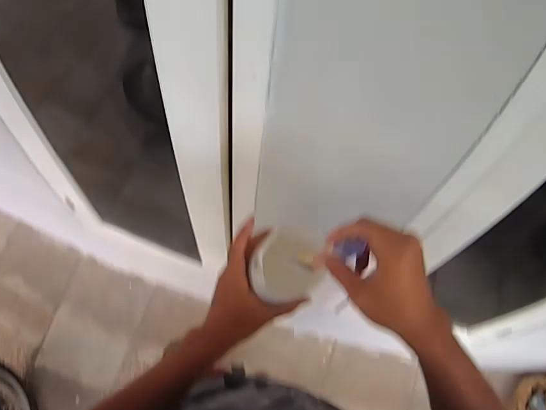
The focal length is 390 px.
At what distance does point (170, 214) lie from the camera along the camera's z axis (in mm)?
1746

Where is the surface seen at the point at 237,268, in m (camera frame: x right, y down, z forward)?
(-0.042, 0.075, 0.462)

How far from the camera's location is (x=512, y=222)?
1.609m

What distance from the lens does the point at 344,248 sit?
1.189 ft

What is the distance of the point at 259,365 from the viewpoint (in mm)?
1515

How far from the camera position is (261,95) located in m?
0.437

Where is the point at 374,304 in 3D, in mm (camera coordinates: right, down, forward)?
(94, 93, 350)

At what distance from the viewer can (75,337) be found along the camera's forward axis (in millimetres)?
1477

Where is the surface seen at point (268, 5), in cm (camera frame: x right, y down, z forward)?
(-0.2, -17.9, 32.3)

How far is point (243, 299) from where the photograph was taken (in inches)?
18.13

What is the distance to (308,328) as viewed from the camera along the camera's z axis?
63.58 inches

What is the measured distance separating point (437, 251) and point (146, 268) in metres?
1.266

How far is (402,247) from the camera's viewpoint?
33.3cm
